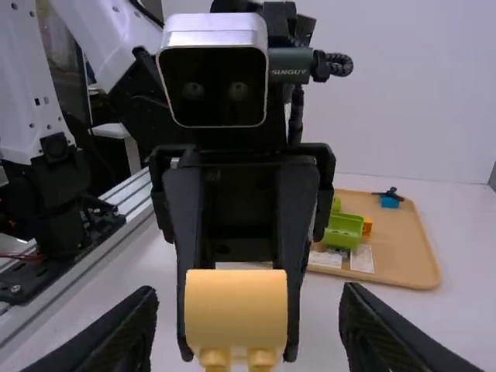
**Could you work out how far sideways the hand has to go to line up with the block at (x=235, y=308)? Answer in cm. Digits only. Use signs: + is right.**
-0.5

